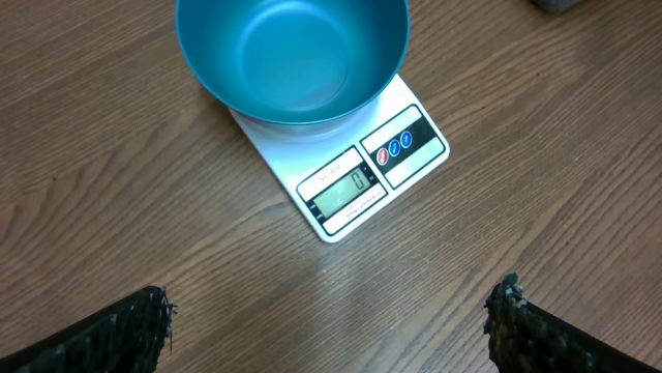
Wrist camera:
Prompt: the display less than 10 cm from the end effector fingertips
(yes/no)
Response: No

Prompt: Along the tool's pointing axis, how far past the tip is the scale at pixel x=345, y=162? Answer in a sentence.
Response: The gripper's remaining advance to be level with the scale is 21.4 cm.

Prompt: left or right to line up w/ the scale? Answer in a sentence.
Response: The side of the gripper that the scale is on is the right.

